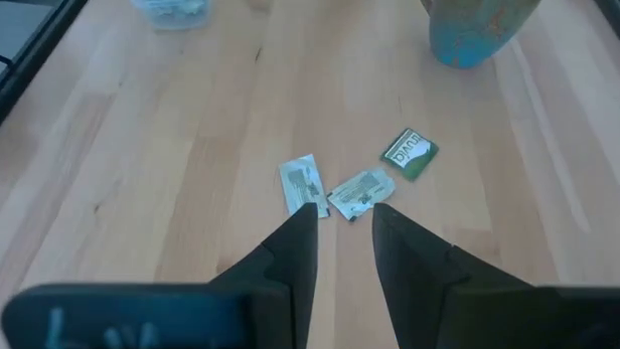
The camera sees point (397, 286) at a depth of 0.083 m.
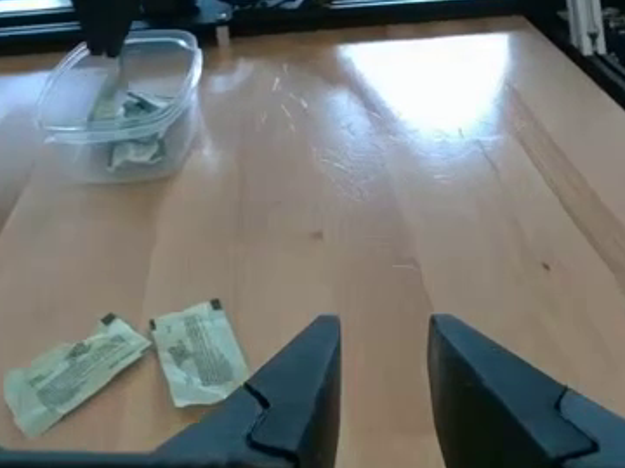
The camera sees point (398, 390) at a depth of 0.235 m.
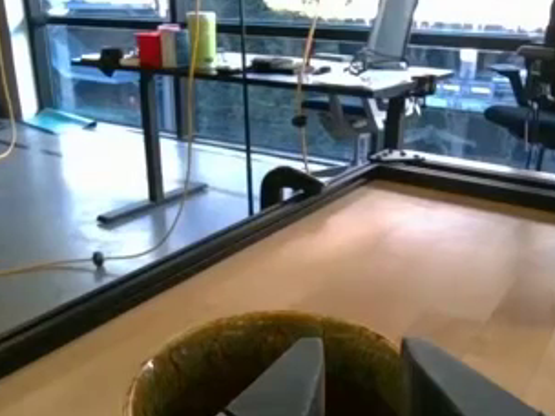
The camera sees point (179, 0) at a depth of 3.834 m.
